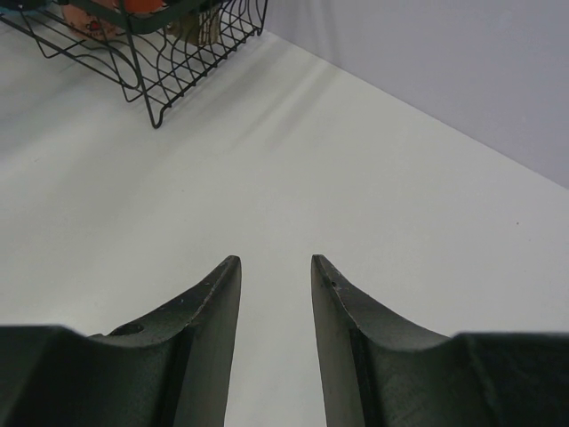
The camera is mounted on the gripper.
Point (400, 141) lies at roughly 51.5 cm from the camera.
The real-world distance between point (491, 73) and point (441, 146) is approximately 11.3 cm.
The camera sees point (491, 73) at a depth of 47.0 cm.
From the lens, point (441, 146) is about 52.4 cm away.
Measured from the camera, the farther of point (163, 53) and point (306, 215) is point (163, 53).
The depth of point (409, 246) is 42.1 cm.
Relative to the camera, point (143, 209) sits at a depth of 39.0 cm.
